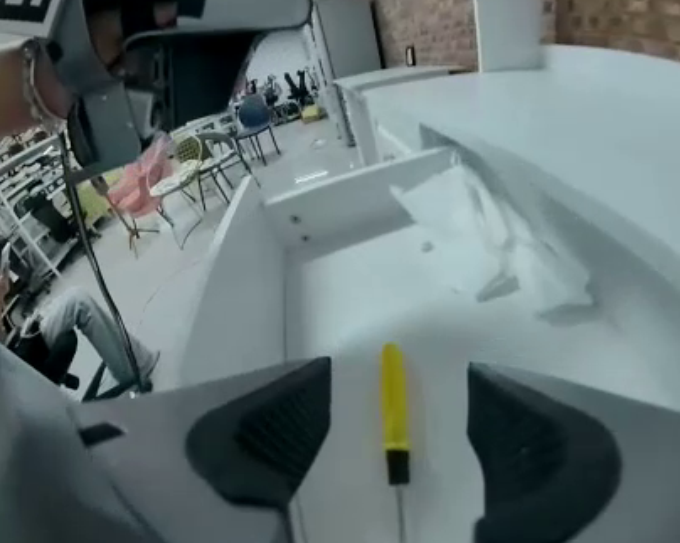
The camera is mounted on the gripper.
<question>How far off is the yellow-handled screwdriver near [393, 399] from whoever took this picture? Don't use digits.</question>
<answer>seven inches</answer>
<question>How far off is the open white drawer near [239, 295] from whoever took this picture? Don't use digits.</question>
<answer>eight inches</answer>
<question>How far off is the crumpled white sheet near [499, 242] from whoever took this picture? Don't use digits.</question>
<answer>eight inches</answer>
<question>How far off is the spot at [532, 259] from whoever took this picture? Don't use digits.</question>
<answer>seven inches</answer>
